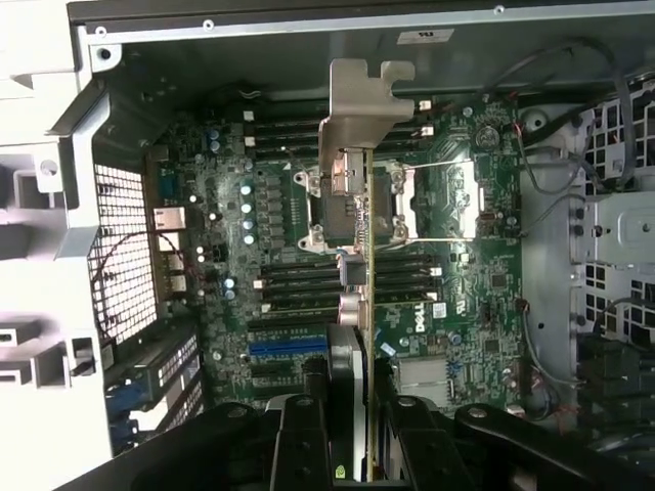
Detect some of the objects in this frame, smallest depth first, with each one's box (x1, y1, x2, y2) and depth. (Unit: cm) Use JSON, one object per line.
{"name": "black cable", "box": [476, 37, 637, 189], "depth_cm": 25.6}
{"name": "black cable", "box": [593, 297, 655, 333], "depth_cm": 29.3}
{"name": "black cable", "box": [515, 120, 606, 195], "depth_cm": 32.6}
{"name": "green motherboard", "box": [158, 97, 523, 412], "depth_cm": 34.3}
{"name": "black cable", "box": [523, 98, 603, 147], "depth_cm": 35.4}
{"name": "black cable", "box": [522, 309, 583, 386], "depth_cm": 35.6}
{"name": "black cable", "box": [525, 376, 560, 422], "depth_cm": 36.4}

